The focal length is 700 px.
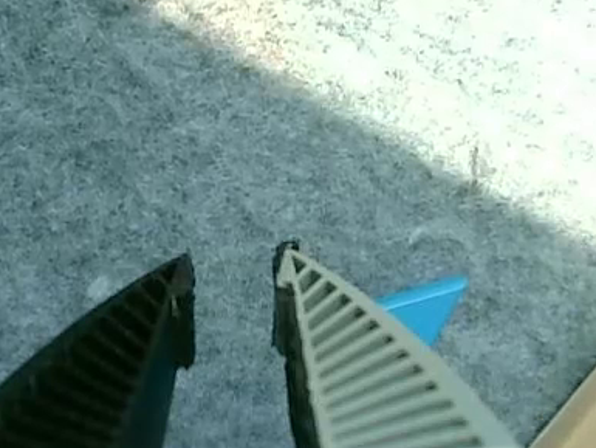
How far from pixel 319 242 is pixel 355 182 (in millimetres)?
18

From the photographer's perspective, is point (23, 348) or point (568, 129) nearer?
point (23, 348)

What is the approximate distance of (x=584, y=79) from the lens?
19.0 centimetres

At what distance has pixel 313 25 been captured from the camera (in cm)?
17.7

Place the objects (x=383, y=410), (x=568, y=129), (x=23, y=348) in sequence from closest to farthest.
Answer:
(x=383, y=410) → (x=23, y=348) → (x=568, y=129)

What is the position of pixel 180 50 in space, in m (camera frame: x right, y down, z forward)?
(-0.029, -0.044, 0.172)

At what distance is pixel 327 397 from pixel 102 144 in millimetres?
104

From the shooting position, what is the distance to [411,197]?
184 millimetres

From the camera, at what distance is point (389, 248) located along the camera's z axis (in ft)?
0.604

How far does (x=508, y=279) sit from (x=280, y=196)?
2.51 inches

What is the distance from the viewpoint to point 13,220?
6.59 inches

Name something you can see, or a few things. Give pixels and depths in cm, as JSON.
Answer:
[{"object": "blue triangle", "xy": [420, 303], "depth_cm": 17.7}]

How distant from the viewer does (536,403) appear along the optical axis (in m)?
0.194

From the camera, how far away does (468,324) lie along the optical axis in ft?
0.622

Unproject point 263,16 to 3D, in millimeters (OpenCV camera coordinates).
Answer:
(-9, -53, 175)

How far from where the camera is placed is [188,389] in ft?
0.584

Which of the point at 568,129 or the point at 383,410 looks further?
the point at 568,129

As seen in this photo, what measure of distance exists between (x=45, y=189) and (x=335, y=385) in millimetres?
105
